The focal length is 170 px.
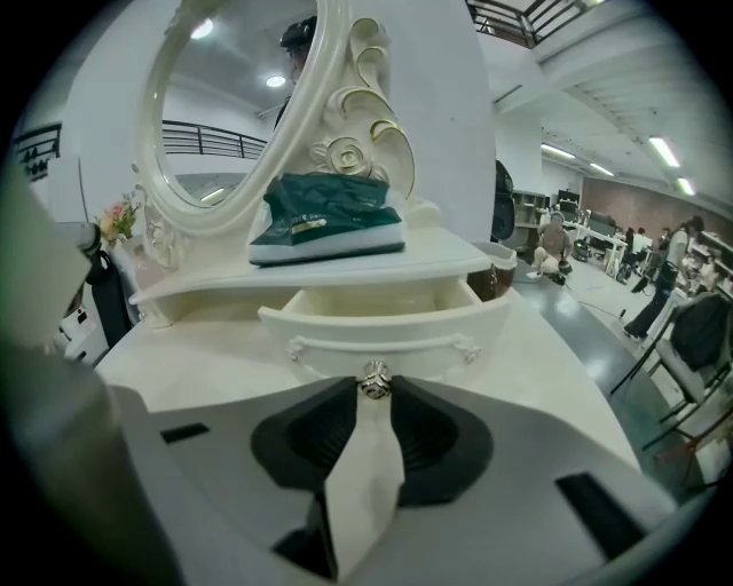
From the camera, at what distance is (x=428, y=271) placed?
12.6 centimetres

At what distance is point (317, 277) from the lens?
0.447ft

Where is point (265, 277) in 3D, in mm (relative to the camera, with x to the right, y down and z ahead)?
(-99, -13, 148)

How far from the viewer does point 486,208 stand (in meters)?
0.24

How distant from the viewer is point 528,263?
82.80 inches

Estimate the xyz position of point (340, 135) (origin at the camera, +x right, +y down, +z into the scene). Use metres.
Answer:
(-0.038, -0.201, 0.177)

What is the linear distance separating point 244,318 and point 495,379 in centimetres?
35.5

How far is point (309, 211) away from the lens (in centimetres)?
13.5

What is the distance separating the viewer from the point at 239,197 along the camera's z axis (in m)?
0.21

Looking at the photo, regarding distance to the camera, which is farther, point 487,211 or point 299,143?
point 487,211

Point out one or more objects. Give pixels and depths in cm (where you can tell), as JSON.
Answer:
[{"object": "open drawer", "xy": [384, 327]}, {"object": "shelf", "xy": [218, 283], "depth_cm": 16.5}]

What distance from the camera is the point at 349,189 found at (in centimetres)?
16.5

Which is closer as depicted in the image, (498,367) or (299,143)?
(498,367)

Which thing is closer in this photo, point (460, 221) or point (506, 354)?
point (506, 354)

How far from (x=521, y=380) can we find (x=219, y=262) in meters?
0.49

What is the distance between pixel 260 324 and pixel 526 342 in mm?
359

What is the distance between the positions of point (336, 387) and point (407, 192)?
8.99 inches

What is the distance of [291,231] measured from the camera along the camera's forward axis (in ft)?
0.45
